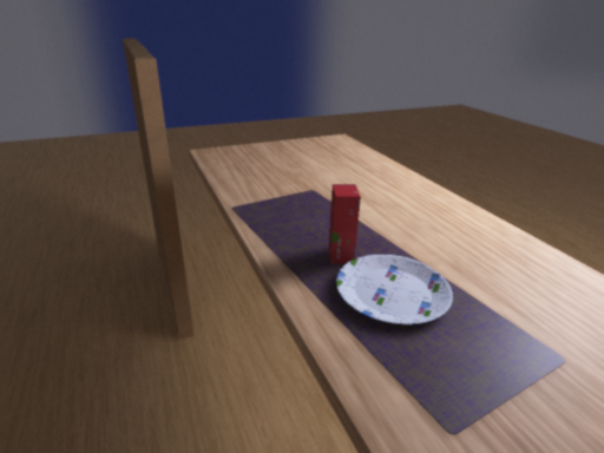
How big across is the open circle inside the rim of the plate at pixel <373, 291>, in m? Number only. 0.172
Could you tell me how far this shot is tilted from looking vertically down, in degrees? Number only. 62
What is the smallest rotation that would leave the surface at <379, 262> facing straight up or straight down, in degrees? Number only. 21
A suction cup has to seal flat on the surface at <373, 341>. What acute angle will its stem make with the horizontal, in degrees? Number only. 90
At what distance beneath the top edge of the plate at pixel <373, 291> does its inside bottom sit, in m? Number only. 0.011
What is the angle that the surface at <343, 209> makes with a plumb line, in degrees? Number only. 0
